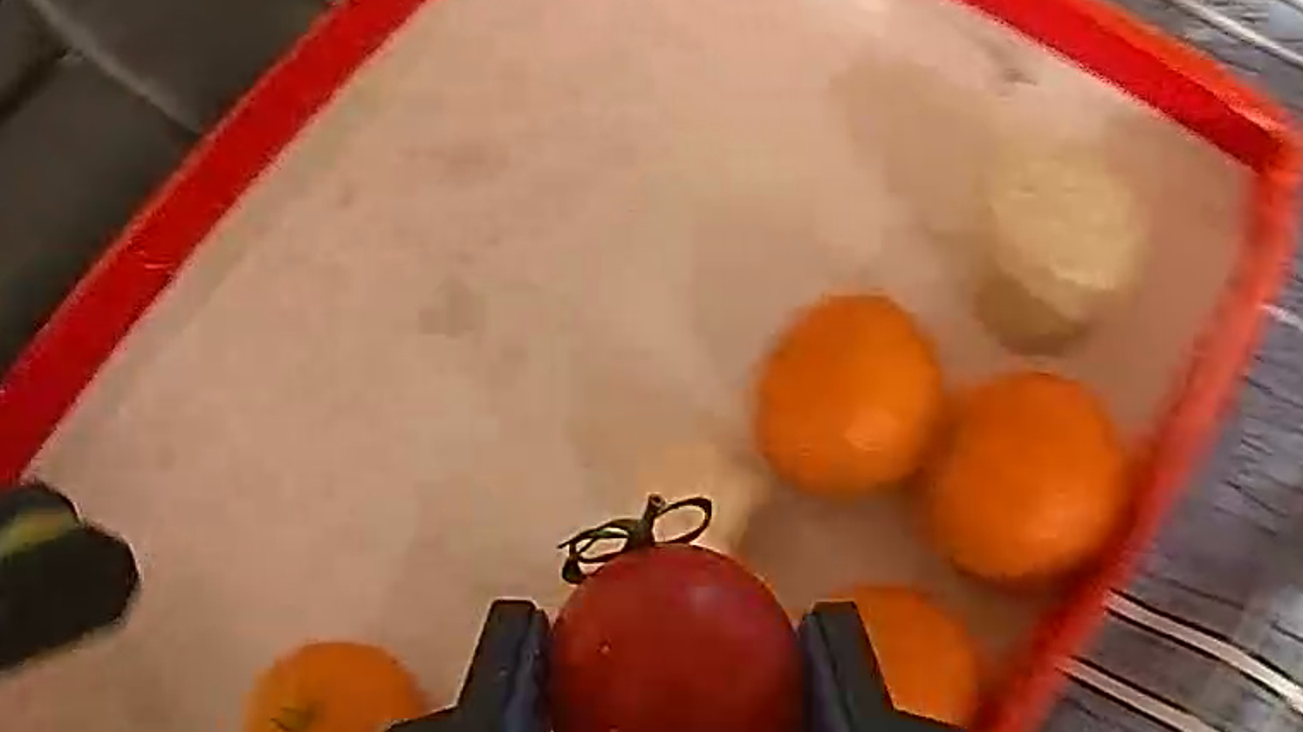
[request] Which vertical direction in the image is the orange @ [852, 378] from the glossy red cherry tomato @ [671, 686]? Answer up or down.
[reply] up
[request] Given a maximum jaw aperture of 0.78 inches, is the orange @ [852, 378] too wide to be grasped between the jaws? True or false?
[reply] true
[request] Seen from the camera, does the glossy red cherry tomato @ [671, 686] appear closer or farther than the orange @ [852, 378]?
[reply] closer
